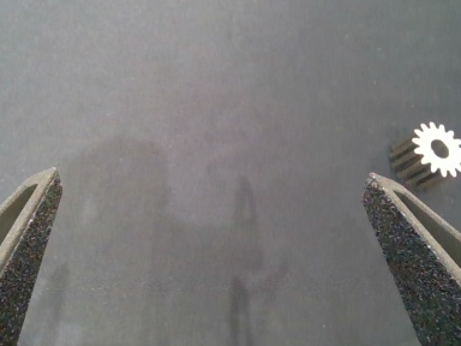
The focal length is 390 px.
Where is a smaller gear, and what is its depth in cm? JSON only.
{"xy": [429, 160], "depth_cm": 26.1}
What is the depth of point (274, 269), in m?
0.240
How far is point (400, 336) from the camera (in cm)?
24.0
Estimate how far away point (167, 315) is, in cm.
21.9
